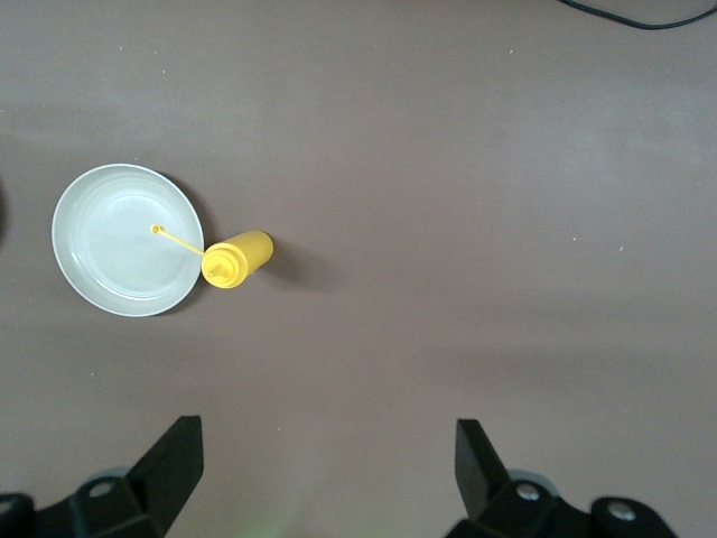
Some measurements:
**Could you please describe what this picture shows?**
A white plate and a yellow squeeze bottle with its tethered cap hanging over the plate sit on a plain greyish surface, with two black gripper parts at the bottom and a dark cable at the top right.

**From where this photo was taken, how far away is pixel (x=192, y=142)?**
551 mm

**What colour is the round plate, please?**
White

**How far is pixel (x=445, y=124) from me, looking through this camera?**
541 mm

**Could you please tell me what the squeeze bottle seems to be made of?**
It seems to be made of plastic.

